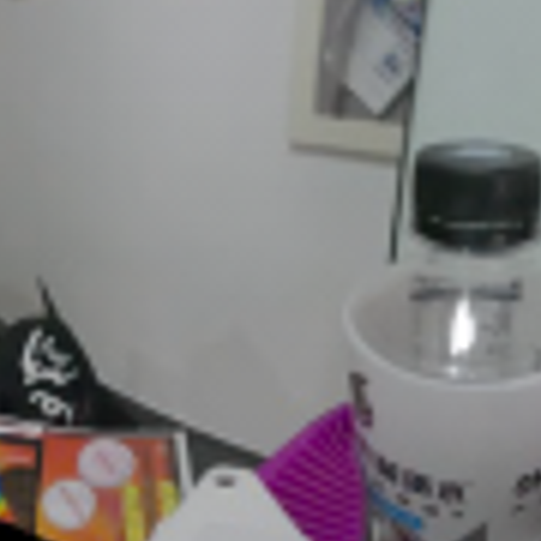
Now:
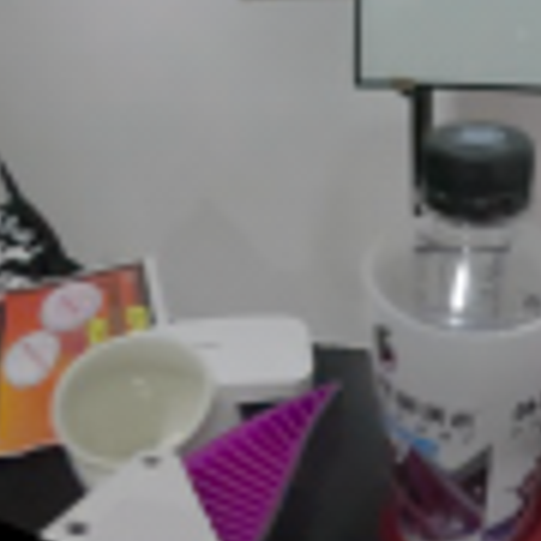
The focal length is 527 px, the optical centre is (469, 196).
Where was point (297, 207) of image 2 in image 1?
[322, 356]
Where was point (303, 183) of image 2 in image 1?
[331, 335]
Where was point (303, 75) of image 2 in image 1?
[343, 236]
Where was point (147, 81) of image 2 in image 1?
[191, 206]
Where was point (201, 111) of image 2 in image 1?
[240, 248]
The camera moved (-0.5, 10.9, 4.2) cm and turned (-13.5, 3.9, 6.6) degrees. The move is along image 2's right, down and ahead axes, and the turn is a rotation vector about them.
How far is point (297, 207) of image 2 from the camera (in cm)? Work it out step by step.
In image 1: (322, 356)
Lens distortion: too large to triangulate
Estimated depth ≈ 111.9 cm
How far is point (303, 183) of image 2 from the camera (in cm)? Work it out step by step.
In image 1: (331, 335)
Lens distortion: too large to triangulate
Estimated depth ≈ 109.4 cm
